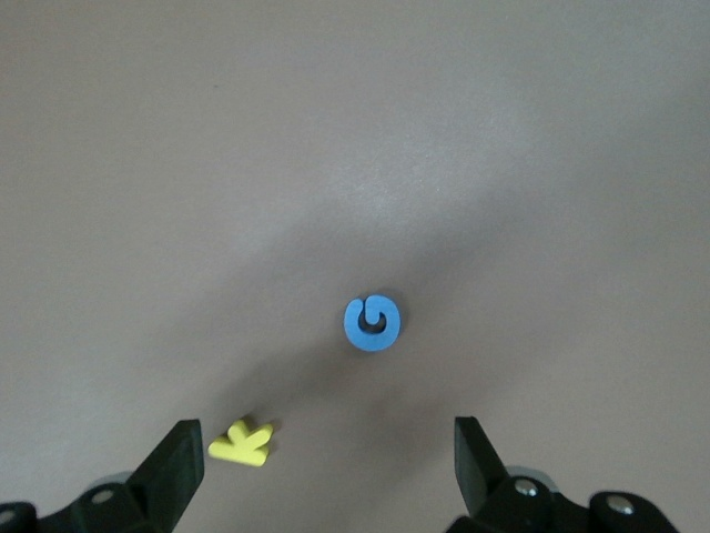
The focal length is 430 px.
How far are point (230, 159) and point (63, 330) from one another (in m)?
0.14

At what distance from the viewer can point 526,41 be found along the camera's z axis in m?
0.24

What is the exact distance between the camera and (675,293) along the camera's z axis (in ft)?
0.79

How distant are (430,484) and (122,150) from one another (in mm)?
263

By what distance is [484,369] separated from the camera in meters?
0.25

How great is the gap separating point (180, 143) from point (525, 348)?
0.23m

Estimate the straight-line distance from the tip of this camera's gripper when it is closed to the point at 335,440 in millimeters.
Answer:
96

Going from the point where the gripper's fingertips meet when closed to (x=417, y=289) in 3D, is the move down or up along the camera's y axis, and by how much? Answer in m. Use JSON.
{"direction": "up", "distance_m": 0.048}

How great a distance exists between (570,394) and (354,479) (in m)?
0.14

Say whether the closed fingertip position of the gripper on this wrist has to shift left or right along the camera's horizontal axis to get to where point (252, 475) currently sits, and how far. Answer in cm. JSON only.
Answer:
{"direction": "left", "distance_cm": 5.1}

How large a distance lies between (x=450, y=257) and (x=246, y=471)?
0.17 meters

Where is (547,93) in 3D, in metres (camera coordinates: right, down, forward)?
(0.106, -0.097, 0.237)

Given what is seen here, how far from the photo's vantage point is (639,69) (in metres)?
0.23

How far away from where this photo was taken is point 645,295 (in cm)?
24.3

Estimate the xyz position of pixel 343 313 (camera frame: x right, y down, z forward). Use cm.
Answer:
(-0.8, 2.6, 24.6)

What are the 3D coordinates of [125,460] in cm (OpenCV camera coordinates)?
(-13.8, 11.4, 25.3)

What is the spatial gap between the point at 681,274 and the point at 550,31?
15.5 cm

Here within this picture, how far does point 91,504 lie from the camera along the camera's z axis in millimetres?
99

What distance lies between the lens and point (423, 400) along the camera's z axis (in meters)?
0.25

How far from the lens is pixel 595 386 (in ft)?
0.81

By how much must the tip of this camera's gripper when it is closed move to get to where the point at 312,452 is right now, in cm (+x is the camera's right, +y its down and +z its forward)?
(-1.6, 4.8, 8.7)

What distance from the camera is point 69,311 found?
9.78 inches
